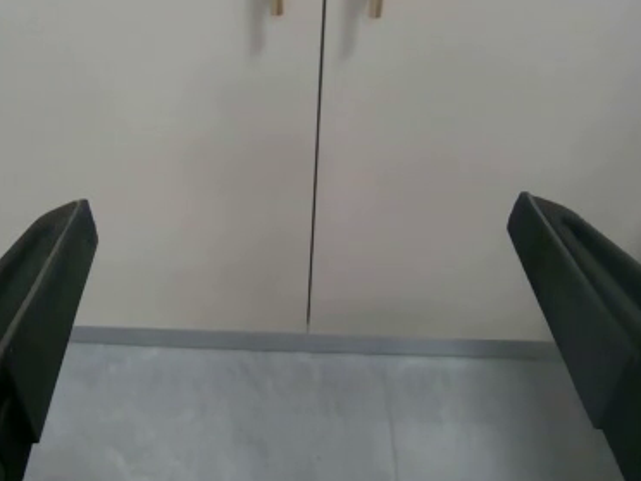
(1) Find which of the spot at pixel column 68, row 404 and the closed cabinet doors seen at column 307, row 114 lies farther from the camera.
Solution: spot at pixel column 68, row 404
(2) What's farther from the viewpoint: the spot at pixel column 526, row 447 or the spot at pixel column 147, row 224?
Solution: spot at pixel column 526, row 447
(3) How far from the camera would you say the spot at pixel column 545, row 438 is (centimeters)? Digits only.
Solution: 80.3
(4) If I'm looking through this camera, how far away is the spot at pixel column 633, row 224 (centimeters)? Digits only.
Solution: 63.8
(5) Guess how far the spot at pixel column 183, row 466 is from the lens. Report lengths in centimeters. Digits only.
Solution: 73.9
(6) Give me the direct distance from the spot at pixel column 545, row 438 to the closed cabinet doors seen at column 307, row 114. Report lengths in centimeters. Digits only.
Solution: 57.8
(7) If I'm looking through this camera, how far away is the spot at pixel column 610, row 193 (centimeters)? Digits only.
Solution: 60.9
